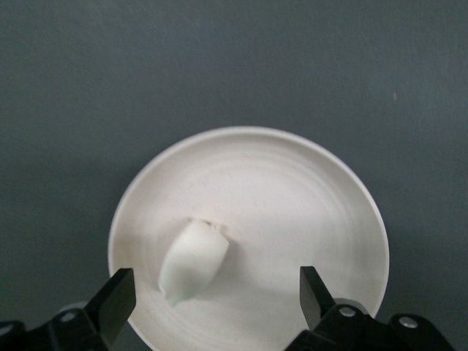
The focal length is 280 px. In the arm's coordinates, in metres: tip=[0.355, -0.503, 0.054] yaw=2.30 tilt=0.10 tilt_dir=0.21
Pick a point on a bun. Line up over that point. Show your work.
Bun: pixel (194, 260)
Spot straight below the gripper: (226, 247)
Error right in the image ≈ -0.026 m
Error up in the image ≈ -0.011 m
Image right, in the arm's axes = (cos(yaw), sin(yaw)) = (cos(2.30), sin(2.30)) = (-0.666, 0.746)
Image up, in the arm's axes = (-sin(yaw), cos(yaw)) = (-0.746, -0.666)
Move = error right · image right + error up · image up = -0.026 · (-0.666, 0.746) + (-0.011) · (-0.746, -0.666) = (0.026, -0.012) m
Target = tip + move = (0.355, -0.503) + (0.026, -0.012) = (0.381, -0.515) m
Distance to move = √(0.026² + (-0.012)²) = 0.029 m
Lined up already (within 0.02 m)? 0.029 ≥ 0.02, so no
